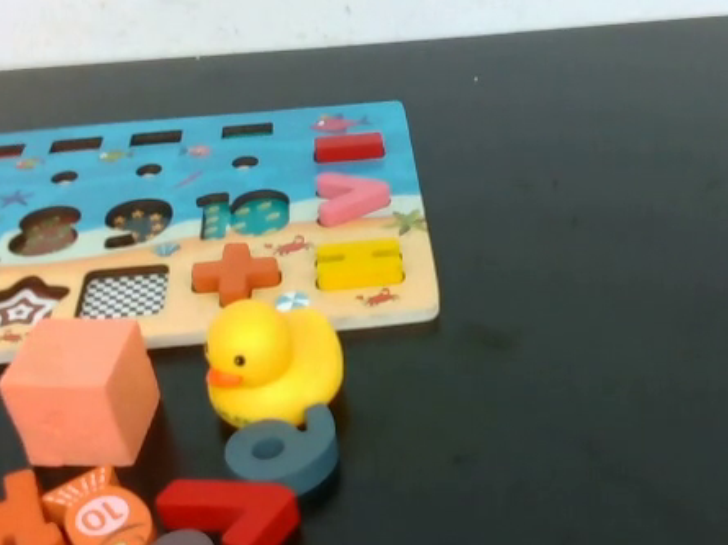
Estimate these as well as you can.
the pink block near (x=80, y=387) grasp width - 4.8 centimeters.
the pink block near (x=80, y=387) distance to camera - 28.2 centimeters.
